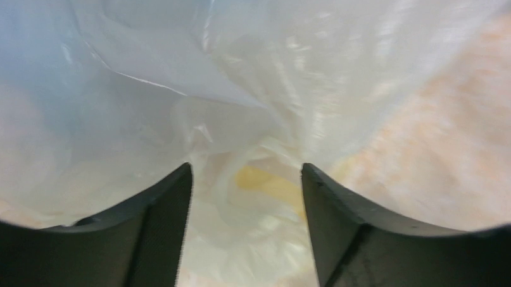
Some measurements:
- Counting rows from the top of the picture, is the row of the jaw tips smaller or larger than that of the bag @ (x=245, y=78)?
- The row number is larger for the jaw tips.
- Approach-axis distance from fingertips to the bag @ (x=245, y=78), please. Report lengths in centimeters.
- The bag @ (x=245, y=78) is 14.3 centimeters ahead.
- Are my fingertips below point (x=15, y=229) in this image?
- No.
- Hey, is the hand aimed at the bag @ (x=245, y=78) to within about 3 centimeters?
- No
